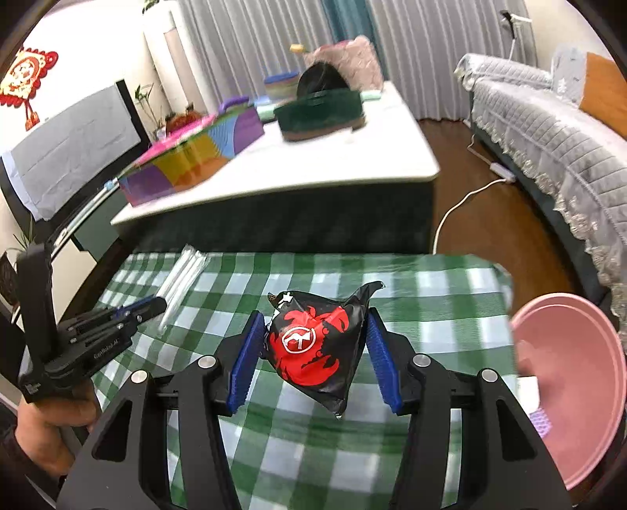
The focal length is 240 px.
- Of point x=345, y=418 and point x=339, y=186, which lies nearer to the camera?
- Point x=345, y=418
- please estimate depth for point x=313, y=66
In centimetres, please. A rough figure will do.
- 50 centimetres
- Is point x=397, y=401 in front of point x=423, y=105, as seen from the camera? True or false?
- True
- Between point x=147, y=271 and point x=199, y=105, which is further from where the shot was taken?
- Point x=199, y=105
